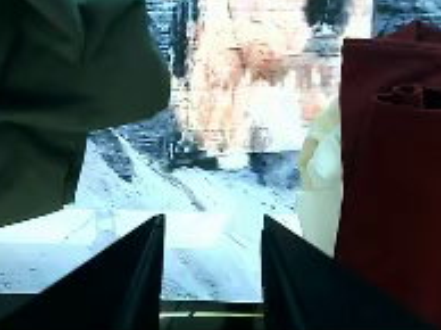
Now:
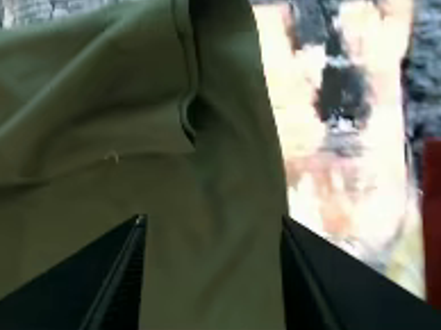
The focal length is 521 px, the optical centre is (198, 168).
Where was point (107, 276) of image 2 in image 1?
on the gripper
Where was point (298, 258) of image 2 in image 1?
on the gripper
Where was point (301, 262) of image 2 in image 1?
on the gripper
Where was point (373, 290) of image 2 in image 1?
on the gripper
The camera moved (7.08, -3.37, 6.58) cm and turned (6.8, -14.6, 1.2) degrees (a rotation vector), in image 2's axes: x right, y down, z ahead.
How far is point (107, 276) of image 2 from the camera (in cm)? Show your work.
Match in image 1: it moves with the camera, so can't triangulate
Estimated depth ≈ 12.2 cm
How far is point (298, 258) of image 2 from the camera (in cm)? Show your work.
Match in image 1: it moves with the camera, so can't triangulate
Estimated depth ≈ 14.2 cm
